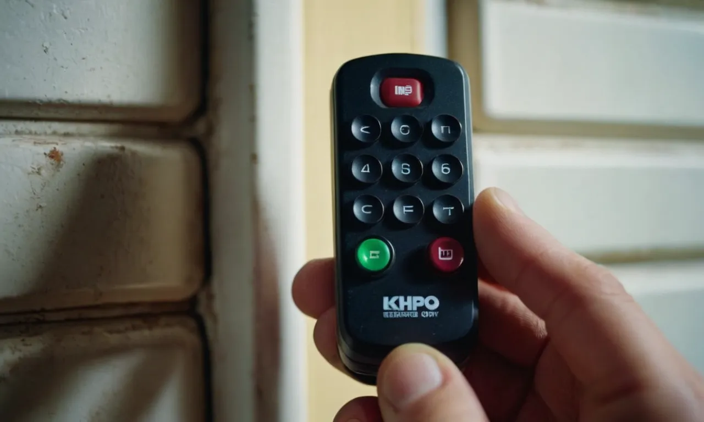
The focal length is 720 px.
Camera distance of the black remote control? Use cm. 19.4 centimeters
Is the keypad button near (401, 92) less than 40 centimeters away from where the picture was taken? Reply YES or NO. YES
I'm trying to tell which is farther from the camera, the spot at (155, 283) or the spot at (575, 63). the spot at (575, 63)
